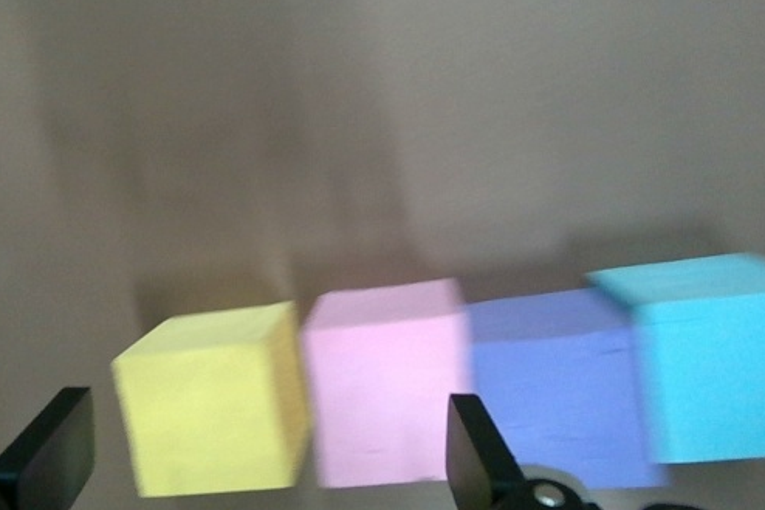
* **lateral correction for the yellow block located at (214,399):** Left by 2.6 cm
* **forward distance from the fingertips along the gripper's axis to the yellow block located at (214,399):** 6.0 cm
